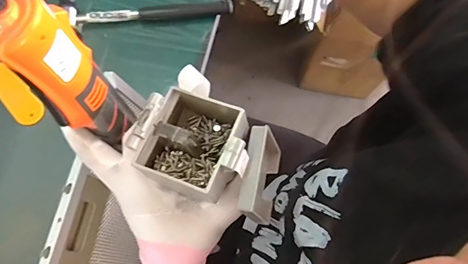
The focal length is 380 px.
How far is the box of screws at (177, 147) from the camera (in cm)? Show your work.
Edges: (136, 121), (277, 172)
True span ≈ 10.4 cm
Apparent span = √((277 − 136)² + (172 − 121)²) = 150 px
Distance from the camera = focal length × true span / apparent span = 380 × 10.4 / 150 = 26.3 cm
